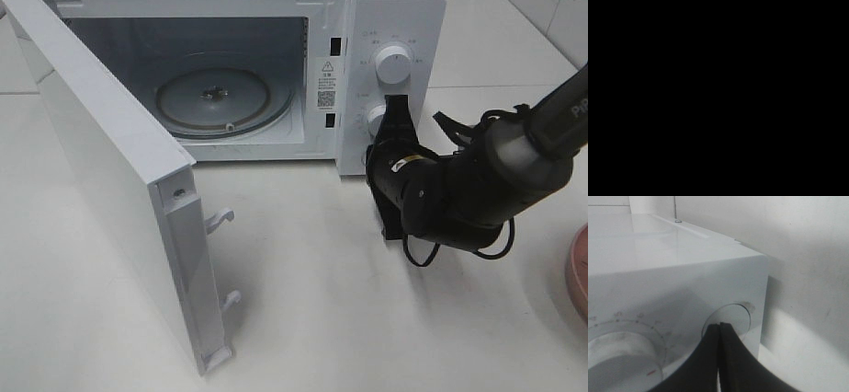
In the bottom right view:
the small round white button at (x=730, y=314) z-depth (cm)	14
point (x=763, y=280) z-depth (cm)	15
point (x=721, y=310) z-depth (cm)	13
